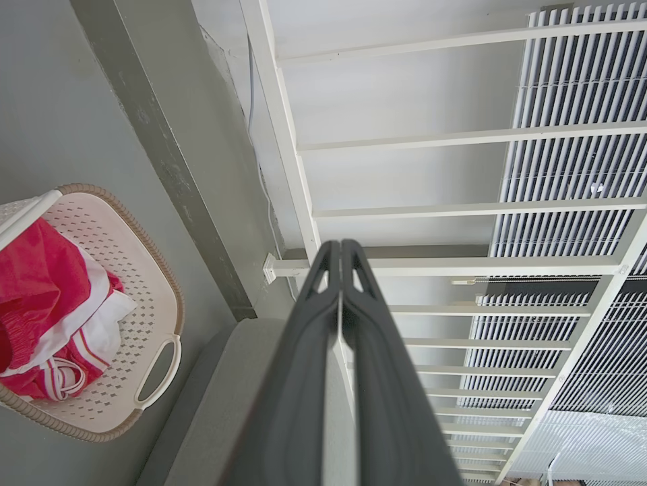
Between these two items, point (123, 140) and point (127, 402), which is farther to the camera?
point (123, 140)

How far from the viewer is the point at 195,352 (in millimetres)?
776

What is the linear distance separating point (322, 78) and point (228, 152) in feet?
1.05

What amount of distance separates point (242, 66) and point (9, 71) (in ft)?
1.73

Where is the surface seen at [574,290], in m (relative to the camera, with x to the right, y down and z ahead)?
(0.781, 0.148, 0.999)

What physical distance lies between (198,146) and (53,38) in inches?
11.30

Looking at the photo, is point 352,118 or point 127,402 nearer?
point 127,402

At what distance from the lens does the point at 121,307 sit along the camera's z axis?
0.51m

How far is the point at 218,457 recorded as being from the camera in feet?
1.77

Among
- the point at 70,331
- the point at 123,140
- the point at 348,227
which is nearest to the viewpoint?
the point at 70,331

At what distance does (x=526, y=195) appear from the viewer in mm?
810

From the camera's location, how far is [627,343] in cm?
110.9

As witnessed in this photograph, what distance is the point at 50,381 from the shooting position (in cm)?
41.9

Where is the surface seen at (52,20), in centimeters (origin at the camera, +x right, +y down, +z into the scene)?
(-39.5, -32.3, 45.0)

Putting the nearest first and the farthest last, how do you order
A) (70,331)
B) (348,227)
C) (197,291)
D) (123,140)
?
(70,331) < (123,140) < (197,291) < (348,227)

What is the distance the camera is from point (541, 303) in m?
1.04

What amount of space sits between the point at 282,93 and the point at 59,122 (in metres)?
0.39

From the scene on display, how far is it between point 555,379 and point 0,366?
1.43 m

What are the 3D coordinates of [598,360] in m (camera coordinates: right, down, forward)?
(1.028, 0.438, 1.190)

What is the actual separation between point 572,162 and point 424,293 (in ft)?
2.07

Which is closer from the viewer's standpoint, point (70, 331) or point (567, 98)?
point (70, 331)

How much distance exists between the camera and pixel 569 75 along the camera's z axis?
641mm

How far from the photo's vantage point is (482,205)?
0.78 m
